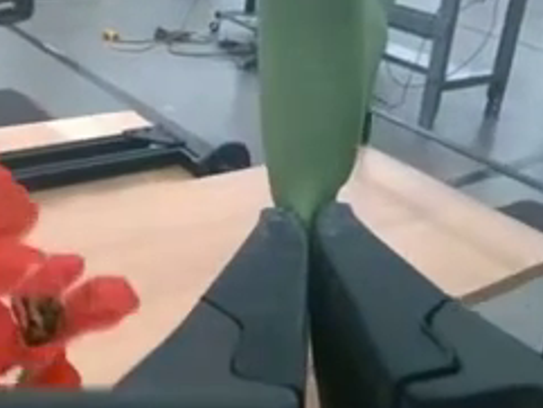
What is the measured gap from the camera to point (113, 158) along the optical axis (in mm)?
848

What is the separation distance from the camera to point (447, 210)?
1.787ft

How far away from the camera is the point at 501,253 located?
0.493 meters

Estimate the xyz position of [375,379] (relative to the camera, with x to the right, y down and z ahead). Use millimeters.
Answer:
(9, 16, 69)

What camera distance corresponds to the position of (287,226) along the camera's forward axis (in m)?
0.101

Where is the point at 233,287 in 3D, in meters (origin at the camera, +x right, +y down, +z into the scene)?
(-0.004, 0.009, 0.080)

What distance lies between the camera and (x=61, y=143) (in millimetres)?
869

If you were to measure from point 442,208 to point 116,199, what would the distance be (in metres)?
0.239

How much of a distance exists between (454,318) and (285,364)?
20 millimetres

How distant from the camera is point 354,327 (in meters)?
0.075

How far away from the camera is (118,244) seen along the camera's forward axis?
44.4 centimetres

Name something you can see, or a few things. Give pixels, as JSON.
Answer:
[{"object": "green flower stem", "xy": [307, 5]}]

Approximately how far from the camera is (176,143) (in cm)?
91.3
